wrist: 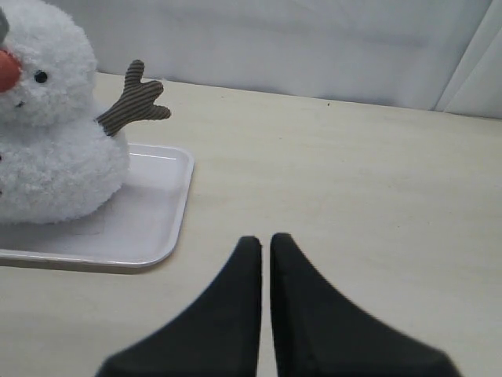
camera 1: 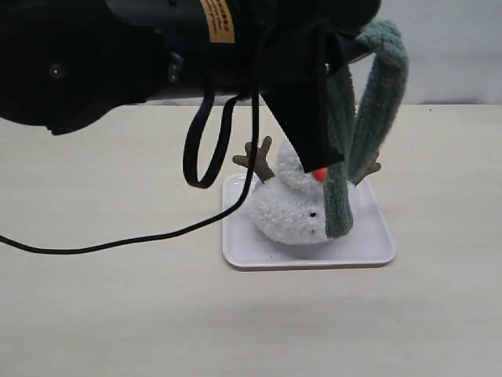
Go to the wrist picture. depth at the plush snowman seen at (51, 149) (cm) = 31.2
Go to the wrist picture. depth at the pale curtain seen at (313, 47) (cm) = 65.9
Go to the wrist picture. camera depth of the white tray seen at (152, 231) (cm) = 38.4
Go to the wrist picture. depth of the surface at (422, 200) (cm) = 48.9
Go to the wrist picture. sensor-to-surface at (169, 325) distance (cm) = 6.8
